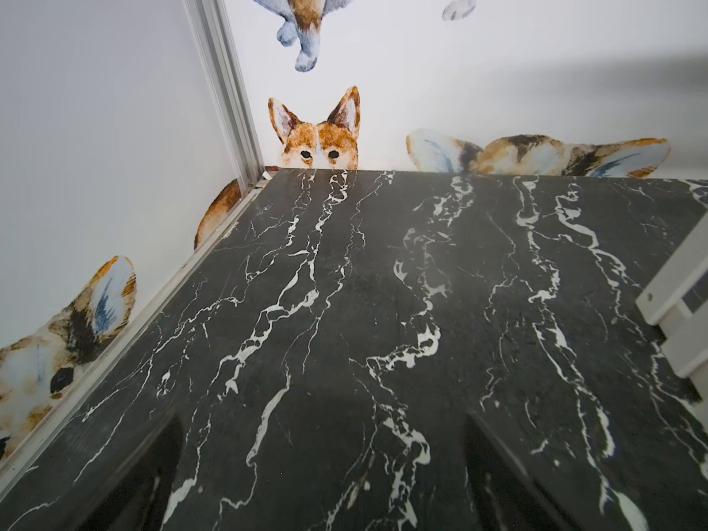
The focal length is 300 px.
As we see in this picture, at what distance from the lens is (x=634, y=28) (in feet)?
1.046

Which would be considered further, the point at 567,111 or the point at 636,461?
the point at 567,111

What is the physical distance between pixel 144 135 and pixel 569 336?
43.4cm

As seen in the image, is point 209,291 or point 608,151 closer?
point 209,291

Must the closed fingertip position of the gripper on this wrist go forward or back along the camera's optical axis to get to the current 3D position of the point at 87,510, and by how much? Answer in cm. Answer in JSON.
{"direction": "back", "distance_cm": 3.8}

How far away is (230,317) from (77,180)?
0.183 m

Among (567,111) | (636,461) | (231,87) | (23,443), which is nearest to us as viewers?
(636,461)

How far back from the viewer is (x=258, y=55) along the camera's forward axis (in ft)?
1.310

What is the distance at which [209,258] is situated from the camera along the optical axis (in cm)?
31.6

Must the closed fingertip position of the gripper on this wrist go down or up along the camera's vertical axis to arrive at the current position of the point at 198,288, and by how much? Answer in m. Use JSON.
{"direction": "up", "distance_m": 0.027}

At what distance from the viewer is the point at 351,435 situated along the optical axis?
189 millimetres

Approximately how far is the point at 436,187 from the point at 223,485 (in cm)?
38.0

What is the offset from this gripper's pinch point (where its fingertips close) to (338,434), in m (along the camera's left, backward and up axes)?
(0.000, -0.094, -0.051)

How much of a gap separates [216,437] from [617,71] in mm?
497

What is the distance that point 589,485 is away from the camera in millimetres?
171

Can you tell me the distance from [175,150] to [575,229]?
455 millimetres

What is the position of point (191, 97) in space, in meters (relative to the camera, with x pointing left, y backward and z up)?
(0.215, -0.367, 0.207)

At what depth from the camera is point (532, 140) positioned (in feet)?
1.314

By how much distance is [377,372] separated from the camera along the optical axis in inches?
8.59

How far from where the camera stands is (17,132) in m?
0.198

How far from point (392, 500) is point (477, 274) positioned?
0.185 m

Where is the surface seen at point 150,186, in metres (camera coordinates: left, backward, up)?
(0.239, -0.323, 0.087)

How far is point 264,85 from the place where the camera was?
0.424m

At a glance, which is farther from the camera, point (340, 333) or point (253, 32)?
point (253, 32)

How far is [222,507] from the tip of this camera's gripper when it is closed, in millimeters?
35

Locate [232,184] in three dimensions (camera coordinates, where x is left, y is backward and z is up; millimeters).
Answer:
(206, -481, 128)

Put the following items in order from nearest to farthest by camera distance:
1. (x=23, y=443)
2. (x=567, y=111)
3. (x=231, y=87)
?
(x=23, y=443) < (x=567, y=111) < (x=231, y=87)
